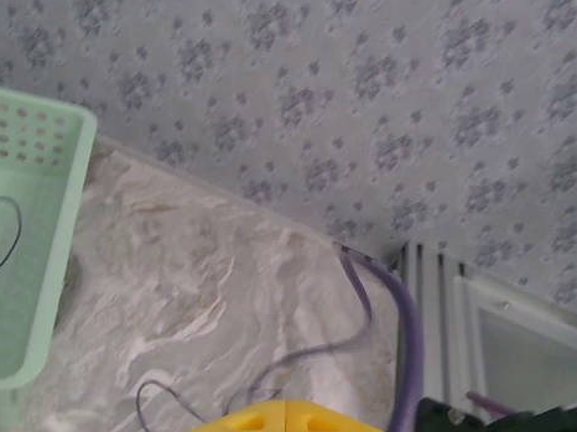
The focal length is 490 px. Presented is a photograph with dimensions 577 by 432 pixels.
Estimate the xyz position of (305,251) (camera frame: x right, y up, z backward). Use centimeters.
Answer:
(1.7, -3.9, -51.5)

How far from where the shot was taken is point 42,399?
1.038ft

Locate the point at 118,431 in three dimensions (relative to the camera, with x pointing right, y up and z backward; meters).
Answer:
(-0.117, -0.147, -0.320)

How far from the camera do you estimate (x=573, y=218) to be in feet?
1.777

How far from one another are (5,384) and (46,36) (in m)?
0.419

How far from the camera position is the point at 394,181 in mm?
557

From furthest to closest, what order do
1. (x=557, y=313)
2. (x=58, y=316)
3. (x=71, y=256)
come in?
1. (x=557, y=313)
2. (x=71, y=256)
3. (x=58, y=316)

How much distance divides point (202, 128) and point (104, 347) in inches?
11.32

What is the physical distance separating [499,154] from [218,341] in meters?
0.345

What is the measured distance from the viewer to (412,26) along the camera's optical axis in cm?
45.5

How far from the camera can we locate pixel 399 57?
47.4 cm

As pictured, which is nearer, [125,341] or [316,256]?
[125,341]

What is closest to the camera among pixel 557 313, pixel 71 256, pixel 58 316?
pixel 58 316

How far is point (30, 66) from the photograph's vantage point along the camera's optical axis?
21.81 inches

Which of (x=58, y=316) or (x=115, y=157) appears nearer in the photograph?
(x=58, y=316)

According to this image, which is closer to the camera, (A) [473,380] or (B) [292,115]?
(A) [473,380]

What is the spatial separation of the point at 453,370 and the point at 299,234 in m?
0.210

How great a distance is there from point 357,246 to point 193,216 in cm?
23.1

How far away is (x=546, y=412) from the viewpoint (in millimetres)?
278

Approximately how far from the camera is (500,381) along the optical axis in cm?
49.2

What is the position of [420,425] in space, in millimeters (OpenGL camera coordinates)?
(113, -180, -408)

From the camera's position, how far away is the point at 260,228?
51.6cm

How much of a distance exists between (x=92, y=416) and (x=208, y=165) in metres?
0.338
